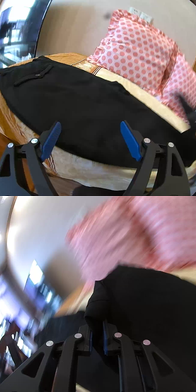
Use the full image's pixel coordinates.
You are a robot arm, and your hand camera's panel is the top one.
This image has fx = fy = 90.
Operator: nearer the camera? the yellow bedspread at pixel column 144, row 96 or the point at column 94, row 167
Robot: The point at column 94, row 167 is nearer the lens.
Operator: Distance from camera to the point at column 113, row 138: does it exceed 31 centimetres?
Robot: No.
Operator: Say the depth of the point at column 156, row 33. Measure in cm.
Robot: The camera is 41.6 centimetres from the point at column 156, row 33.
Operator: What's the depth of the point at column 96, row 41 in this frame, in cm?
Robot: The depth is 57.8 centimetres.
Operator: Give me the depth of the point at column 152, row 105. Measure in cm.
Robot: I'd say 35.7 centimetres.
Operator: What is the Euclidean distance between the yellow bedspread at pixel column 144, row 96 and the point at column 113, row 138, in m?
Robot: Just about 0.336 metres.
